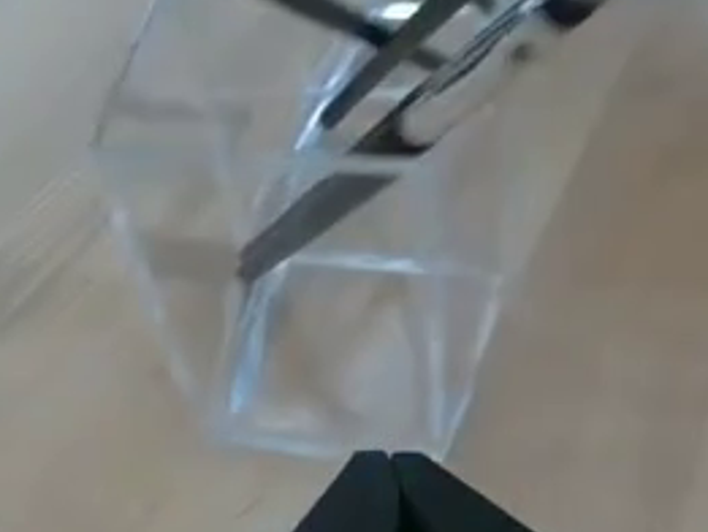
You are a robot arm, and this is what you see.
At what distance from the camera does the spot at pixel x=63, y=427 appear? (Unit: meters) 0.201
Depth reading at the spot at pixel x=14, y=432? (Unit: meters) 0.201
Estimate the distance between the camera and the spot at pixel x=128, y=394. (Unit: meters) 0.207
i need the depth for the spot at pixel x=465, y=297
(Unit: meters) 0.217
The spot at pixel x=465, y=297 and the spot at pixel x=313, y=487: distance? (Unit: meters) 0.062
